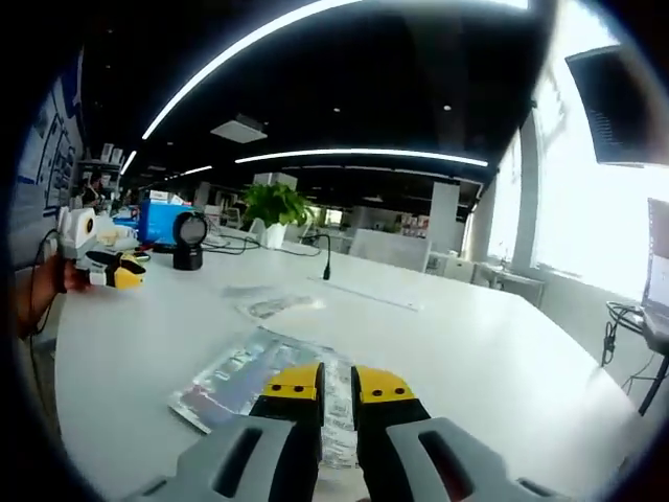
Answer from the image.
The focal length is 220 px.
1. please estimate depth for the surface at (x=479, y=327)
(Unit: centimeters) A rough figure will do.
Approx. 37 centimeters.
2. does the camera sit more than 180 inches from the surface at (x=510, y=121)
No.
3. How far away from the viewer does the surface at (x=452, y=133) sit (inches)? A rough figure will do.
Approx. 110 inches.
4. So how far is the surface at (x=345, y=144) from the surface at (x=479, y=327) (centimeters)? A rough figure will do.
Approx. 434 centimeters.
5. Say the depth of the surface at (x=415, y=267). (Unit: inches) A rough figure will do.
Approx. 44 inches.
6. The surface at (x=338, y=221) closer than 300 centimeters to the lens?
No.
